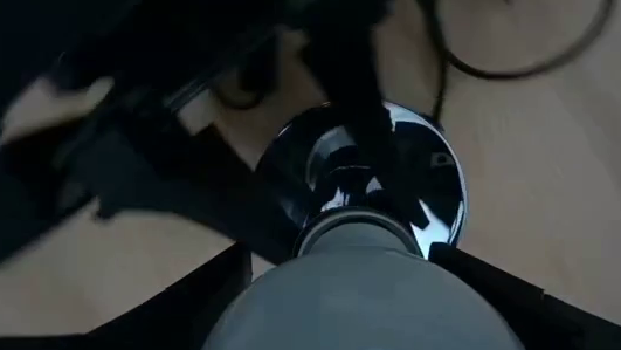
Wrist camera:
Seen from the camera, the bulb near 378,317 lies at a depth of 5.3 centimetres.
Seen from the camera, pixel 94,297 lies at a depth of 21.7 centimetres.
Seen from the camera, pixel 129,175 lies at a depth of 10.3 centimetres.
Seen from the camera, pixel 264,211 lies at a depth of 12.0 centimetres.
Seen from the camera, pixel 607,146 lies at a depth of 18.7 centimetres.
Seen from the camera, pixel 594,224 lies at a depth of 19.6 centimetres.
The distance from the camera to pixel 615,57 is 17.8 centimetres.
